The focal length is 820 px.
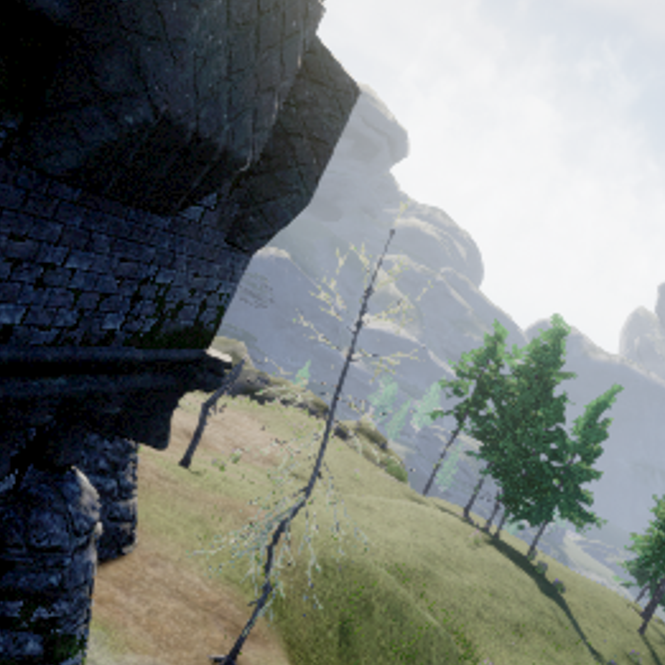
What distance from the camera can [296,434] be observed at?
171ft

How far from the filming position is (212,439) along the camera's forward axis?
4022 centimetres

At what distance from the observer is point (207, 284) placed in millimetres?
7922

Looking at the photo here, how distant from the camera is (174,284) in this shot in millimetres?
7358

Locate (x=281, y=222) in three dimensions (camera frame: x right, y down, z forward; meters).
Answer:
(-0.45, -1.04, 7.81)

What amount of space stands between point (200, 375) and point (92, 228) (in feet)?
9.24

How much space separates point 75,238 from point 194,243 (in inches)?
63.7

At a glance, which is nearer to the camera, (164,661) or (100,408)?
(100,408)

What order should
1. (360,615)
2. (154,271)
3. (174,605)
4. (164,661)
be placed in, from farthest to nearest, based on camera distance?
(360,615), (174,605), (164,661), (154,271)

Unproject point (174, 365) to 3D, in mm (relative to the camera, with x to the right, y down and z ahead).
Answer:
(-1504, 317, 8175)

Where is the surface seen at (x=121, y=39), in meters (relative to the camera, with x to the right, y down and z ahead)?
(-1.19, -1.68, 4.80)

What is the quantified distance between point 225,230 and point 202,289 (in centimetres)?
60

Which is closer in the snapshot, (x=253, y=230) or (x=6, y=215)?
(x=6, y=215)

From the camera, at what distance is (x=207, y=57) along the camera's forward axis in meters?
4.85

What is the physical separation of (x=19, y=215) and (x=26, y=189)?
0.17 meters

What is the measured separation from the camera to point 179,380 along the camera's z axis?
8.47 m

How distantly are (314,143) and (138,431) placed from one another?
339cm

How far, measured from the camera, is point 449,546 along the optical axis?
116ft

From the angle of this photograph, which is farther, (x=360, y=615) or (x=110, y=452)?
(x=360, y=615)

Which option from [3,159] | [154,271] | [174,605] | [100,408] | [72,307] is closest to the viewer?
[3,159]

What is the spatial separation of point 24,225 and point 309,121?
3.20 m

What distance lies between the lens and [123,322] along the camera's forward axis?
22.7 ft

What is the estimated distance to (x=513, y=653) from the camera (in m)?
28.2
